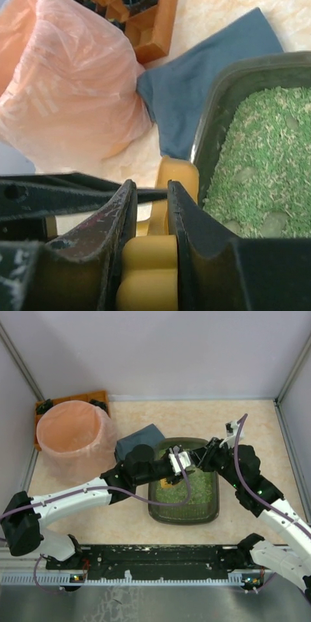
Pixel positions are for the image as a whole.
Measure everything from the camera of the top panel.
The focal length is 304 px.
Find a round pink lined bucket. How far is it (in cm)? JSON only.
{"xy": [47, 73], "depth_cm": 39.6}
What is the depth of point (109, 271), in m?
0.079
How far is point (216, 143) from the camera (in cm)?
40.9
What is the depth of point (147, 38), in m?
0.643
